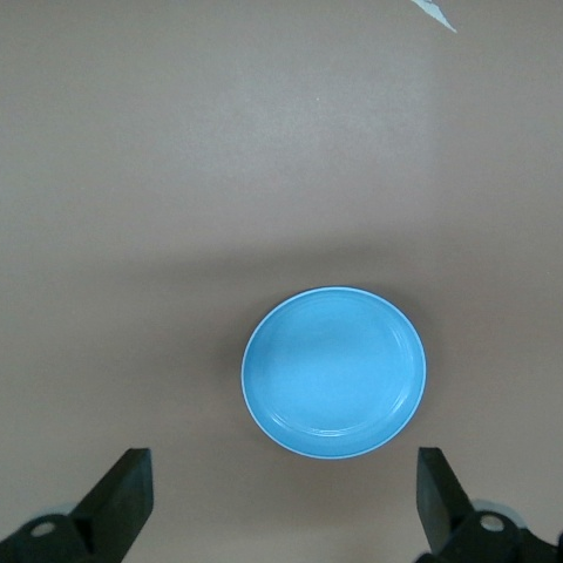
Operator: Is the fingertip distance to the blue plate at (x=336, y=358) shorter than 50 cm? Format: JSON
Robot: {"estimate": true}
